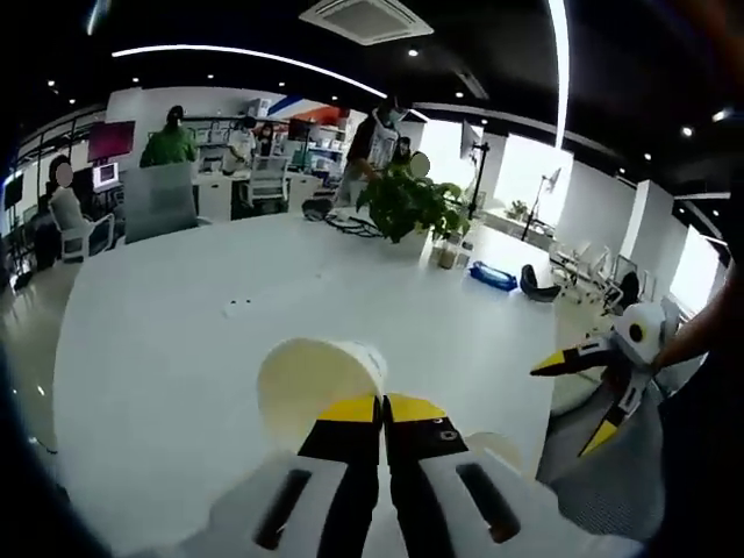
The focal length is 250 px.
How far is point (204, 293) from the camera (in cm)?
43.9
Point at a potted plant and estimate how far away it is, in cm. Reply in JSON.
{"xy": [407, 204], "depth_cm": 69.4}
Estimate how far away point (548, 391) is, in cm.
35.6
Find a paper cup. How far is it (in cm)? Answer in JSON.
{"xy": [308, 374], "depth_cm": 10.8}
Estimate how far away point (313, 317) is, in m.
0.458
